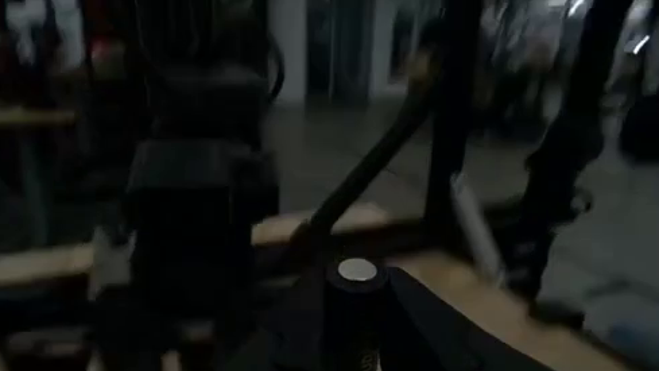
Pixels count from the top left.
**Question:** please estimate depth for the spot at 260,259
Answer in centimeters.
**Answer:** 52.4

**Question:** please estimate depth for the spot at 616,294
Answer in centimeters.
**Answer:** 220.0

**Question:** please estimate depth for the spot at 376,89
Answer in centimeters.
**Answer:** 521.3

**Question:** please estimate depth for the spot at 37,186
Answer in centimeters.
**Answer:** 253.9

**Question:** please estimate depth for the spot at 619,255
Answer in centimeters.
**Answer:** 263.4

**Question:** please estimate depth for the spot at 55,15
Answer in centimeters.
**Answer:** 220.7

